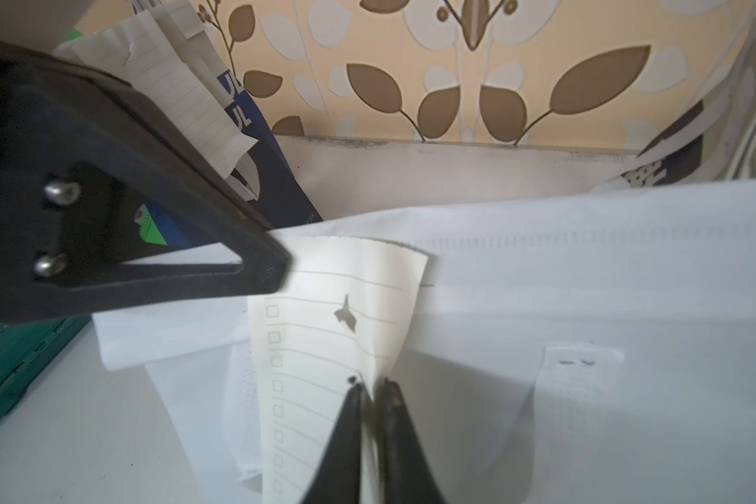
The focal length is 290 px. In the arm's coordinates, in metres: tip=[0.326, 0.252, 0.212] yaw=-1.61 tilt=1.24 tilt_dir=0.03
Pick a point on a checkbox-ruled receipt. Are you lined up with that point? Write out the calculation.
Checkbox-ruled receipt: pixel (330, 327)
Going straight down, the gripper lands at: (369, 404)
Gap right in the picture ≈ -0.015 m
Gap up in the picture ≈ 0.025 m
Picture right, in the arm's axes = (cos(yaw), sin(yaw)) = (cos(-1.61), sin(-1.61)) = (-0.039, -0.999)
Picture up, in the arm's axes = (-sin(yaw), cos(yaw)) = (0.999, -0.039)
Move = gap right × picture right + gap up × picture up = -0.015 × (-0.039, -0.999) + 0.025 × (0.999, -0.039) = (0.026, 0.014) m
New position = tip + move = (0.326, 0.252) + (0.026, 0.014) = (0.352, 0.266) m
Length of the move = √(0.026² + 0.014²) = 0.030 m
Lined up (within 0.02 m)? 0.030 ≥ 0.02, so no
